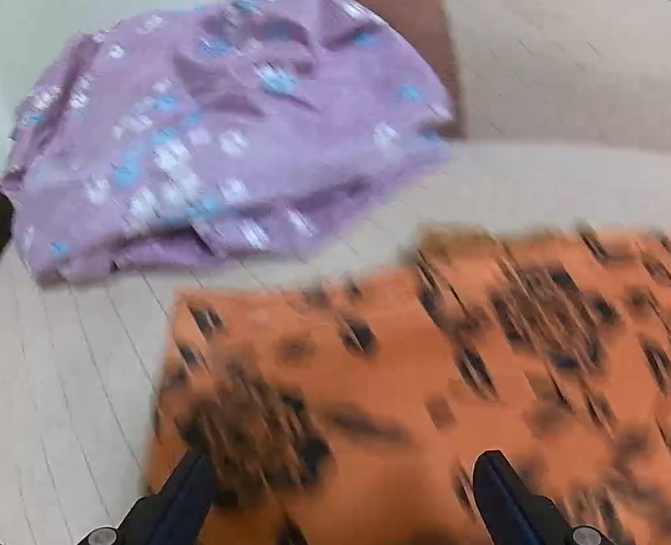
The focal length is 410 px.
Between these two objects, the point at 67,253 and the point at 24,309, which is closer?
the point at 67,253

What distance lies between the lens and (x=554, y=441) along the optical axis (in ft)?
0.50

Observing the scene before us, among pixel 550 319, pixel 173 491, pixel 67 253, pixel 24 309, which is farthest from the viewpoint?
pixel 24 309

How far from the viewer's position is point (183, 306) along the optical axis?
8.78 inches

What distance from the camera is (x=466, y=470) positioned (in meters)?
0.15

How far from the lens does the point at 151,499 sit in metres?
0.08

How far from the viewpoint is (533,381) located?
17.7 cm

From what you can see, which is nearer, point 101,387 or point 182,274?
point 101,387

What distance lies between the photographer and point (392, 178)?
348mm

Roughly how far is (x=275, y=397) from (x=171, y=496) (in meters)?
0.11

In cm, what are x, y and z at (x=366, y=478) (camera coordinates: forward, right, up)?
(15.7, 1.3, -8.7)

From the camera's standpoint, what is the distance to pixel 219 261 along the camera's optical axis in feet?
1.00

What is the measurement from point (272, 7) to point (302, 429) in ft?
1.31

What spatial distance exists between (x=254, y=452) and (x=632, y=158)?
0.49m

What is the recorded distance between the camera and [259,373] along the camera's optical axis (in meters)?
0.21

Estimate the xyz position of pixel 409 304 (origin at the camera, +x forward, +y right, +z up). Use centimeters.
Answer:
(22.5, 4.1, -1.8)

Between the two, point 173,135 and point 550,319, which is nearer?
point 550,319

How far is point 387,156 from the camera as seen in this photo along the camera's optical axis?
33.8 centimetres

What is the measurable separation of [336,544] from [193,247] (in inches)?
9.43

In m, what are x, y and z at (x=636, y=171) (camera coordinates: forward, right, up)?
(0.349, 0.326, 0.129)

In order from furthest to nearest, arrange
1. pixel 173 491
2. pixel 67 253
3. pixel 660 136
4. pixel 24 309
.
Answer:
pixel 660 136 > pixel 24 309 > pixel 67 253 > pixel 173 491

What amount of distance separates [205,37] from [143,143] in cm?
19.8

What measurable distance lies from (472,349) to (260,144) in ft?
0.70
